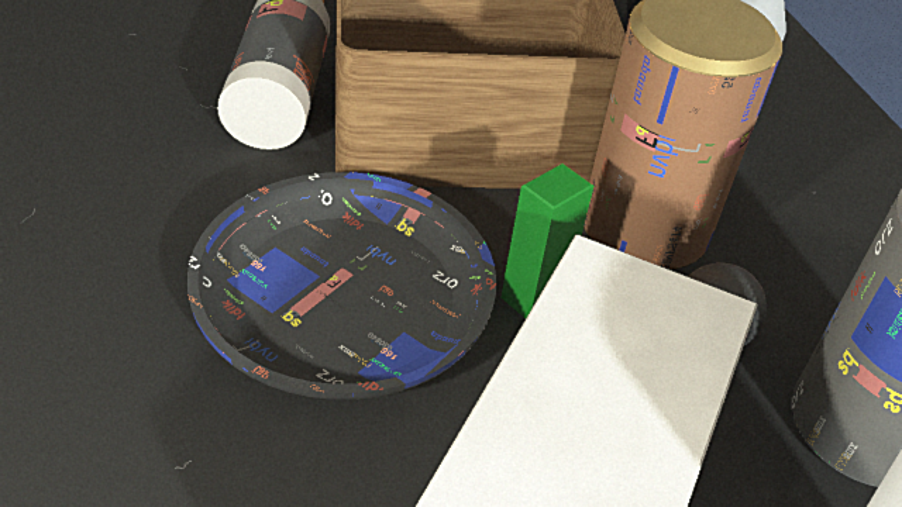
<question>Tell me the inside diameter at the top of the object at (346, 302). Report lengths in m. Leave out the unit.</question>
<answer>0.13</answer>
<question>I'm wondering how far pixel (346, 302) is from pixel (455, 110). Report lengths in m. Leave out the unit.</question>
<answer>0.11</answer>
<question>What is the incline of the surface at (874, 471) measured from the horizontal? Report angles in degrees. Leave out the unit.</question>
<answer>90</answer>
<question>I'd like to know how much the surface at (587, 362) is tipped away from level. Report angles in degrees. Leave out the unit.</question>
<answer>0</answer>
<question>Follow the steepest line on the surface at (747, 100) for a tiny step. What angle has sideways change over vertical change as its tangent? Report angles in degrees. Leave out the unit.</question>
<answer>1</answer>
